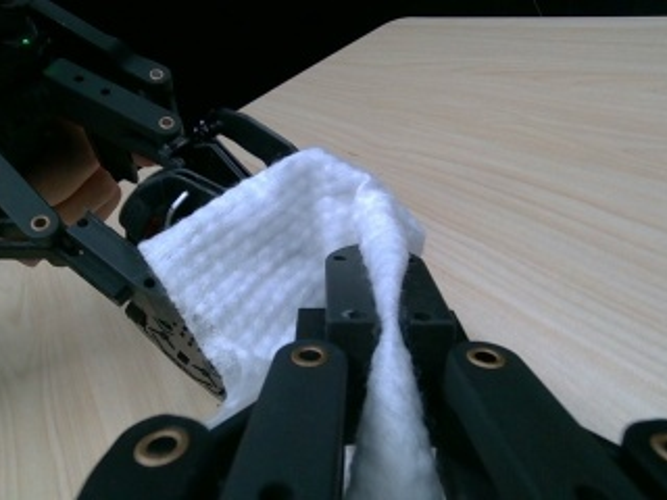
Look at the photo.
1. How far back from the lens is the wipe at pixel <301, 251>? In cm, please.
11.8 centimetres
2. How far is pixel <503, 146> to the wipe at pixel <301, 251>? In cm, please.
23.1 centimetres
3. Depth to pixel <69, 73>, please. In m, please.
0.151 metres
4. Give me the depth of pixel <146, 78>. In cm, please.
16.0 centimetres
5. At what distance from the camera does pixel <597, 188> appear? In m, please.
0.246 metres
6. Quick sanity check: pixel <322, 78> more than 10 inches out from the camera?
yes
